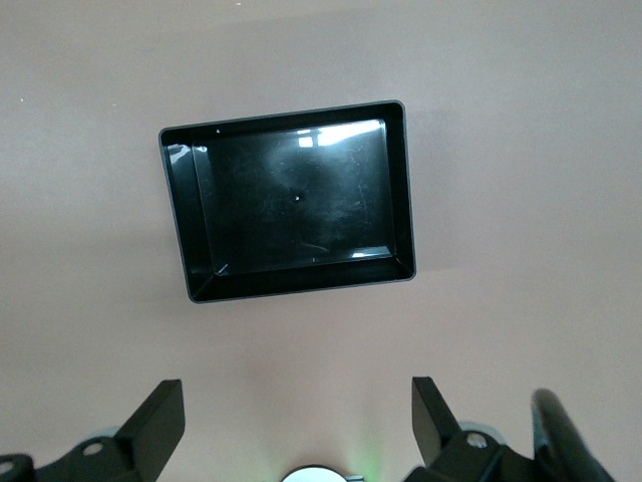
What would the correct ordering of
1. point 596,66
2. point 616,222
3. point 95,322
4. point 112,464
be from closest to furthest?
1. point 112,464
2. point 596,66
3. point 616,222
4. point 95,322

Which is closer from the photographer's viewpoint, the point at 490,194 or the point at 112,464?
the point at 112,464

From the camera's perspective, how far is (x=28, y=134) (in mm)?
599

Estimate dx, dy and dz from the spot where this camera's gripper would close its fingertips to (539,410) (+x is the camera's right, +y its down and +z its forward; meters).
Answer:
(0.139, 0.040, 0.065)

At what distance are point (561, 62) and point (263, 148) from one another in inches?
18.10

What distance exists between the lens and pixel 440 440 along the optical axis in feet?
0.372

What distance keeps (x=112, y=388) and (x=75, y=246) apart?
0.854 ft

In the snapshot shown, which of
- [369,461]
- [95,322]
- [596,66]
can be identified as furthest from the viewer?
[369,461]

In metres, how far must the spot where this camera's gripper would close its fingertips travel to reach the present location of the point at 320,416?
0.584

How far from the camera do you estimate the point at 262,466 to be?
715 mm

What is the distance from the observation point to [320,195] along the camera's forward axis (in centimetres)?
60.9

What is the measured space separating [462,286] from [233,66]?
0.500 meters

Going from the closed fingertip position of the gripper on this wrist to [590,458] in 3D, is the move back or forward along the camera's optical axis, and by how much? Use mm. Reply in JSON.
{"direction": "back", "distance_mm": 69}

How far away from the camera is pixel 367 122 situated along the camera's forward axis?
1.916 ft

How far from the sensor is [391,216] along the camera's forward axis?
0.612 m

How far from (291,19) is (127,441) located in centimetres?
59.1

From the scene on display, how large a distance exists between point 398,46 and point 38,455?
0.948 meters

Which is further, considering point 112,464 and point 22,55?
point 22,55

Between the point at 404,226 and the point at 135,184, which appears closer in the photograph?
the point at 404,226

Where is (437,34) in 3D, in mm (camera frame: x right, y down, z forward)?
(167, -304, 563)

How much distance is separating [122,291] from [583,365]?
2.615ft

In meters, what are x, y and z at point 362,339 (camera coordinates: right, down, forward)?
(0.066, 0.166, 0.661)

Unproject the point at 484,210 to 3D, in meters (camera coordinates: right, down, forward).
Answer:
(0.254, -0.051, 0.614)

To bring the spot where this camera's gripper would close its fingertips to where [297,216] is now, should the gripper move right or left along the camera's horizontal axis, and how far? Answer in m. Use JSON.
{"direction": "left", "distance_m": 0.031}

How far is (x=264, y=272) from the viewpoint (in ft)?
2.055

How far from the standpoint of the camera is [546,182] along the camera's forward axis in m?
0.602

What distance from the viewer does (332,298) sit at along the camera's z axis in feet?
2.130
